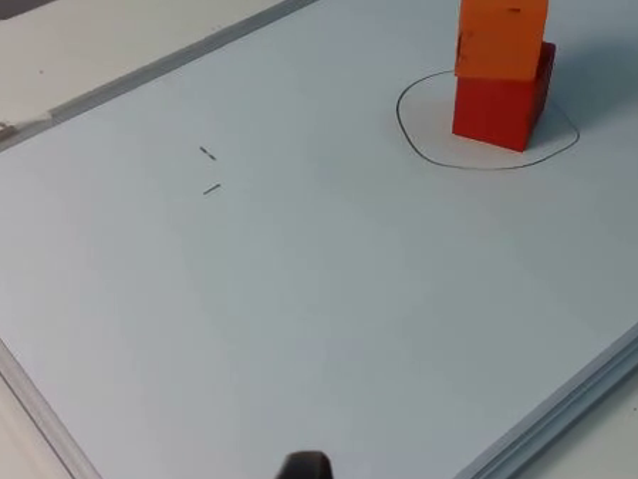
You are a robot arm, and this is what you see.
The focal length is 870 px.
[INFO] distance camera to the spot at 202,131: 23 in.
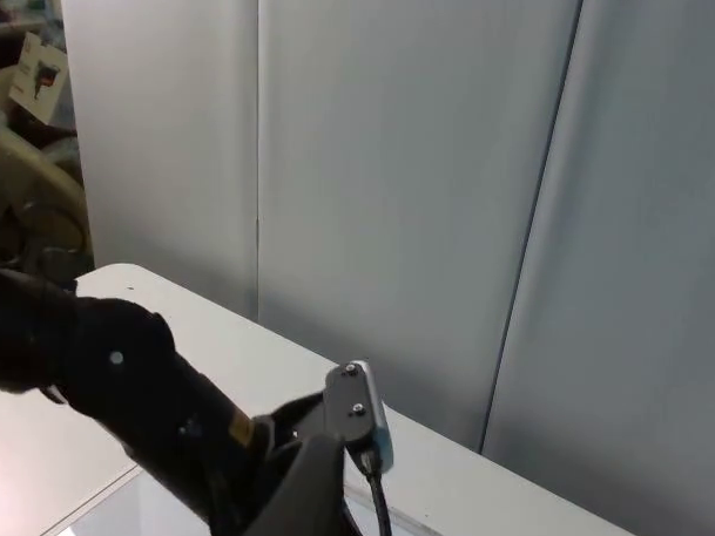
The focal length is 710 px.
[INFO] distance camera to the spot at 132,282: 43 in.
